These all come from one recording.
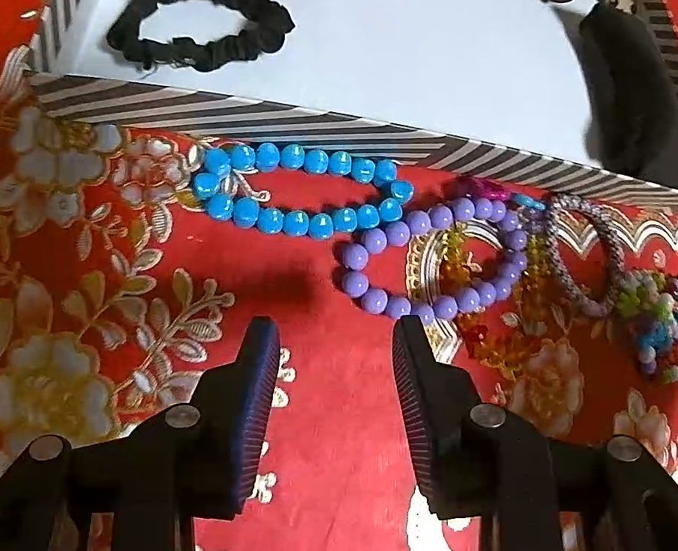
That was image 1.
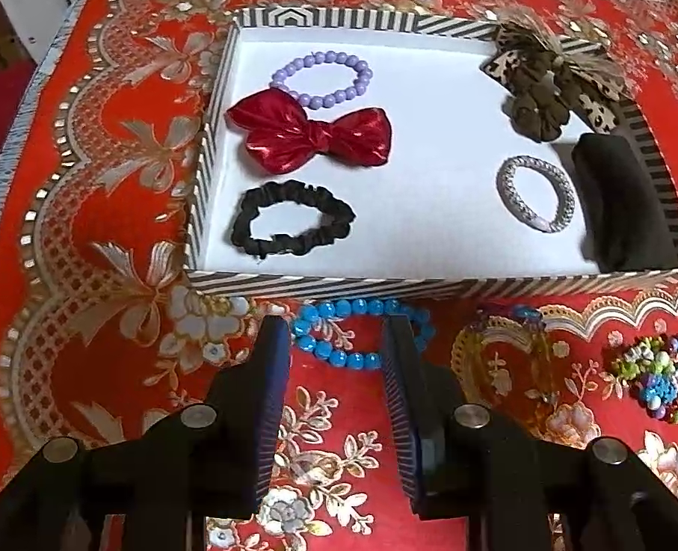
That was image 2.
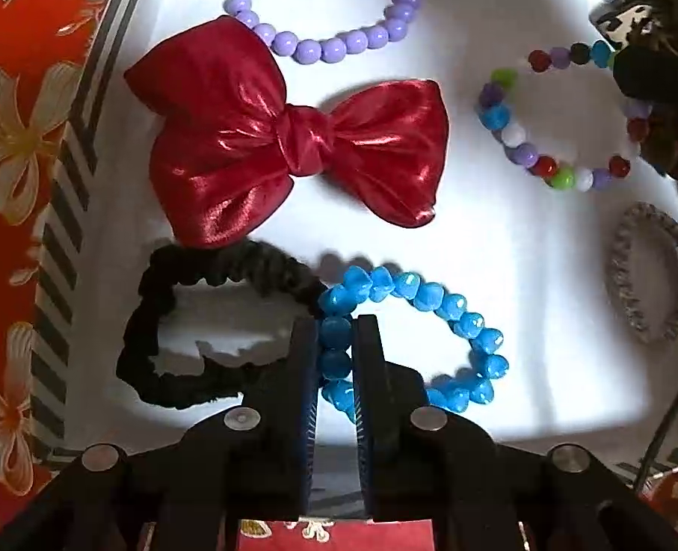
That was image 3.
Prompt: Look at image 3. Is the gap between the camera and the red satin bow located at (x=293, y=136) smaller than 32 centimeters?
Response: yes

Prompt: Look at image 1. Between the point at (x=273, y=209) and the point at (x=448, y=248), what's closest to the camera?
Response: point at (x=273, y=209)

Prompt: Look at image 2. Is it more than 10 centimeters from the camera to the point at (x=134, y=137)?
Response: yes

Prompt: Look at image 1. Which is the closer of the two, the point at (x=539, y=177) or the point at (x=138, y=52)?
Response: point at (x=138, y=52)

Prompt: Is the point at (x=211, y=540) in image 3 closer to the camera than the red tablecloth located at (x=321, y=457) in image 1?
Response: yes

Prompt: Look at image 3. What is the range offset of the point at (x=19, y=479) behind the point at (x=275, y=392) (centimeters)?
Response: 4

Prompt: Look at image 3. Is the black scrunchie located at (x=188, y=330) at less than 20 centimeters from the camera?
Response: yes

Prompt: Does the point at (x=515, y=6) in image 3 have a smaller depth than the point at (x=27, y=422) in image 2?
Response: yes

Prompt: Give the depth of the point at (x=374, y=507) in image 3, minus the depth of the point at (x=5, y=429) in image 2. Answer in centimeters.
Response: -14

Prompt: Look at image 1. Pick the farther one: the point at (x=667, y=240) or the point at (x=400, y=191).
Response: point at (x=667, y=240)

